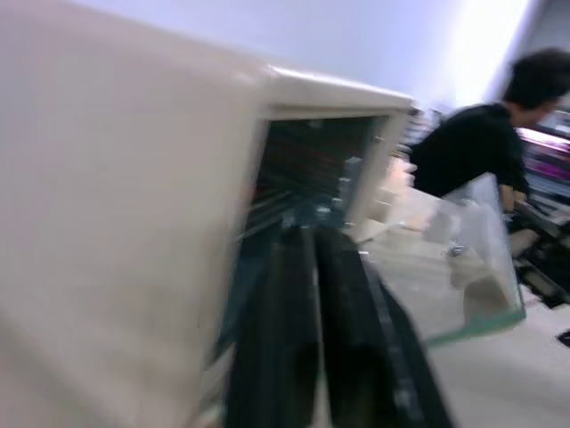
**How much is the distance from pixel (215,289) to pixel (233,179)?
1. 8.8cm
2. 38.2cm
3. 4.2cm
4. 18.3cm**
3

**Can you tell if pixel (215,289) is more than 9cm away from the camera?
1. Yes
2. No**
1

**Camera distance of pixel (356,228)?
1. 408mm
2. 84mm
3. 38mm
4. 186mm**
1

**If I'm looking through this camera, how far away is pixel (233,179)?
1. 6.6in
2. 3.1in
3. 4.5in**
3

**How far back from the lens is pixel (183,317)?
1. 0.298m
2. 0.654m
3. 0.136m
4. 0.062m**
3

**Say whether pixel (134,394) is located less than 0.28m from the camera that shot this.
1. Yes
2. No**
1

